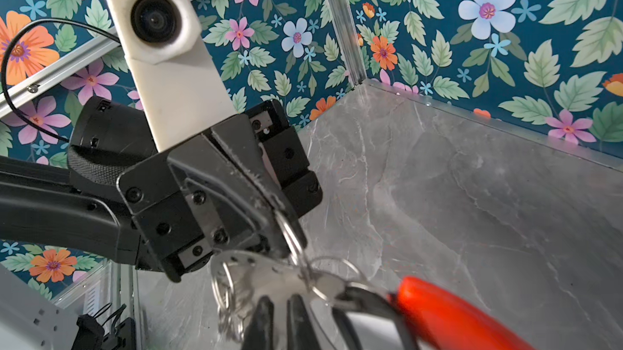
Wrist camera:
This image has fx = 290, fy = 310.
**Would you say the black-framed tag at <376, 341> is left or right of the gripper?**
I'm going with right.

